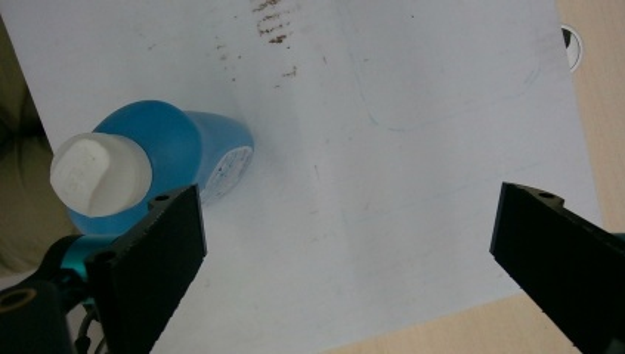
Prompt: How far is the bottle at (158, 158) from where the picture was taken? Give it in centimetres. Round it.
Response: 14 cm.

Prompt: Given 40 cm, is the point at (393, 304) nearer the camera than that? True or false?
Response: True.

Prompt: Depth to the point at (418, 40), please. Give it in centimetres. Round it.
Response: 30 cm.

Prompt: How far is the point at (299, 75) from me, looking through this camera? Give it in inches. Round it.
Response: 12 in.

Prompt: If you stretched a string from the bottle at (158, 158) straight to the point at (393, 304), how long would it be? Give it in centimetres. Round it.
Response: 28 cm.

